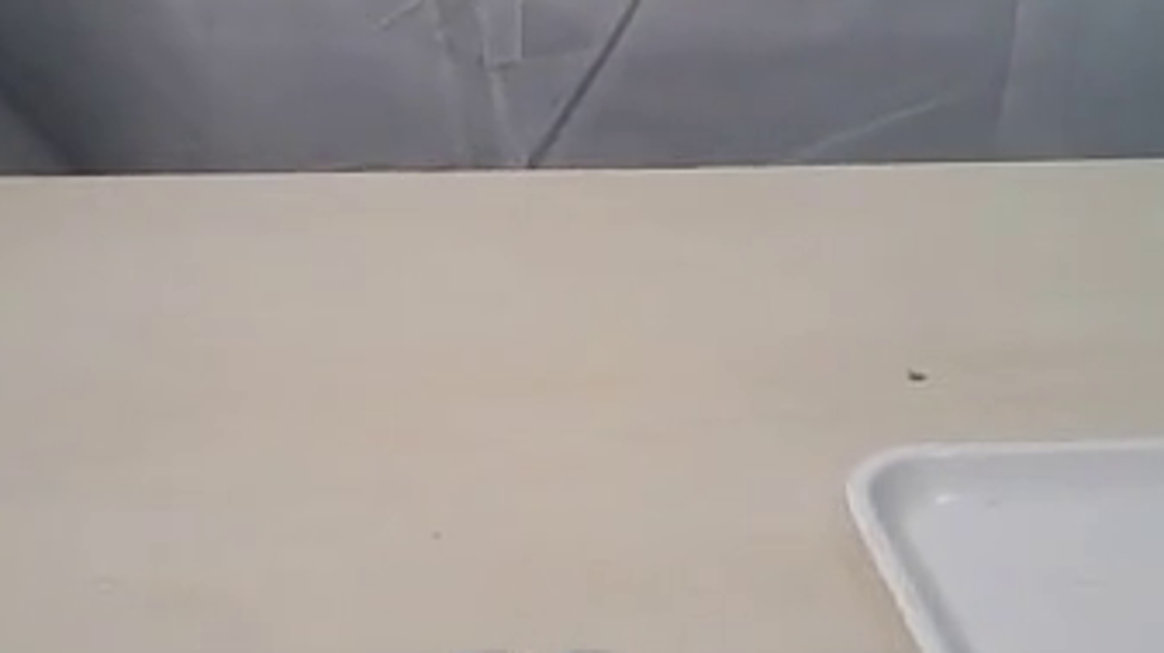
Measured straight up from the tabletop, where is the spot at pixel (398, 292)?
Its height is 0.0 cm.
